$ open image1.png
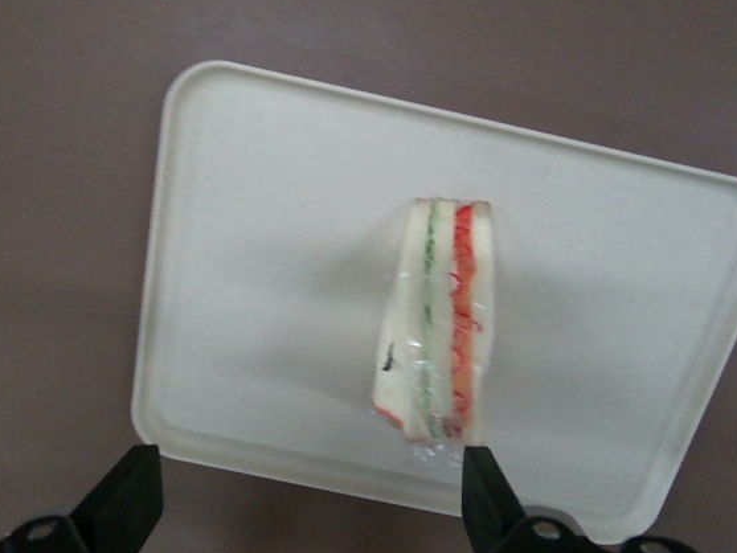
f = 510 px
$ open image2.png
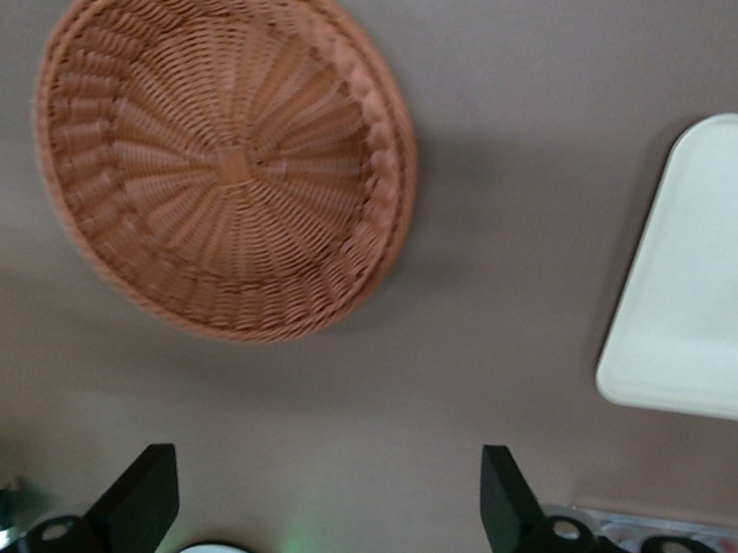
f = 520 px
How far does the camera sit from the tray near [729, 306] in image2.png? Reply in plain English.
The tray near [729, 306] in image2.png appears at a camera distance of 17.8 inches.
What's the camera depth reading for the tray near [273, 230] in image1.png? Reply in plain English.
The camera is separated from the tray near [273, 230] in image1.png by 12.8 inches.
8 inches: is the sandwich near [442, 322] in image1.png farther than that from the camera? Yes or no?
yes
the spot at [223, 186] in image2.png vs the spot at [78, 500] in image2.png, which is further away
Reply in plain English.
Between the spot at [223, 186] in image2.png and the spot at [78, 500] in image2.png, the greater distance from the camera belongs to the spot at [78, 500] in image2.png.
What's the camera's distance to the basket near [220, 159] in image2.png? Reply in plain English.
The distance between the lens and the basket near [220, 159] in image2.png is 17.1 inches.
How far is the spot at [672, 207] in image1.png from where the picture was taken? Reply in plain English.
The range from the camera to the spot at [672, 207] in image1.png is 12.7 inches.
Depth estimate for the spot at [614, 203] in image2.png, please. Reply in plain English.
The spot at [614, 203] in image2.png sits 16.9 inches from the camera.
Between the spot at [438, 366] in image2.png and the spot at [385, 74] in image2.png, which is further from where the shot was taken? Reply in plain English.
Comparing the spot at [385, 74] in image2.png with the spot at [438, 366] in image2.png, the object at greater depth is the spot at [438, 366] in image2.png.
